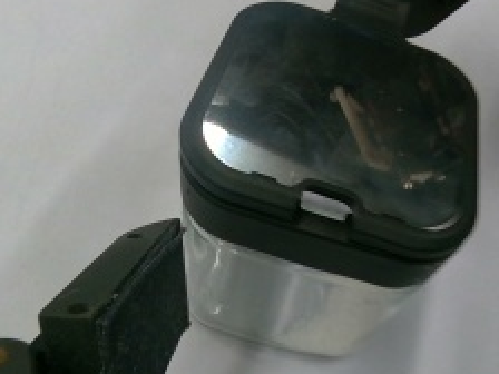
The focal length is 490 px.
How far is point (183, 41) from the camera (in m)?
0.25
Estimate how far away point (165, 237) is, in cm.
9.4
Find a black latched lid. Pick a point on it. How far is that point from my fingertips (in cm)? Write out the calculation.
Where the fingertips would meet: at (355, 251), depth ≈ 11.2 cm
Black latched lid: at (330, 123), depth ≈ 12.4 cm
Forward = object depth − fingertip depth = 12.4 − 11.2 = 1.2 cm
Right of the fingertips ≈ -0.5 cm
Down from the fingertips ≈ -3.3 cm
Straight-line distance = √(forward² + right² + down²) = √(1.2² + (-0.5)² + (-3.3)²) = 3.5 cm
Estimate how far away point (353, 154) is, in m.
0.12
